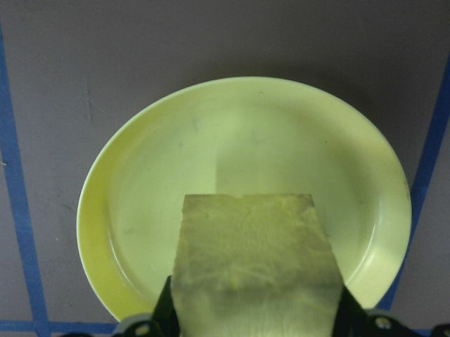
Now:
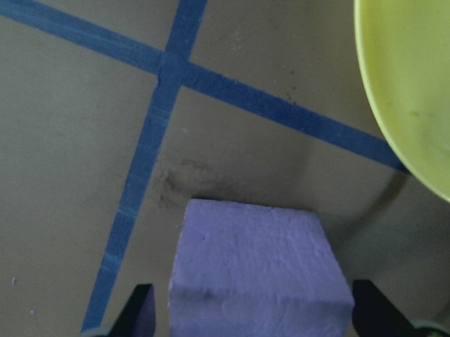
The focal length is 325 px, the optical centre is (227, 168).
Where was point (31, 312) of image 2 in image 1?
out of view
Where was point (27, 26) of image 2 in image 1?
out of view
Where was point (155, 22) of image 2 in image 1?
[21, 305]
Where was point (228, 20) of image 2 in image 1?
[59, 293]
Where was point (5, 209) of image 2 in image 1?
out of view
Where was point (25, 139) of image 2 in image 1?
out of view
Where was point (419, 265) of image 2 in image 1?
out of view
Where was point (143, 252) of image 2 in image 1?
out of view
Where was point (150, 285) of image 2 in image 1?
on the gripper
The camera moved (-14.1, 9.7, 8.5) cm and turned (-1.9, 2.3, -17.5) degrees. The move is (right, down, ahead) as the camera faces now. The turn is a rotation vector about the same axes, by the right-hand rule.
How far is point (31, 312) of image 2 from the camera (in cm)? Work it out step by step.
Match in image 1: out of view, so can't triangulate
Estimated depth: about 19.5 cm
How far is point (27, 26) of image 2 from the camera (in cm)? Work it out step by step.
Match in image 1: out of view, so can't triangulate
Estimated depth: about 13.3 cm
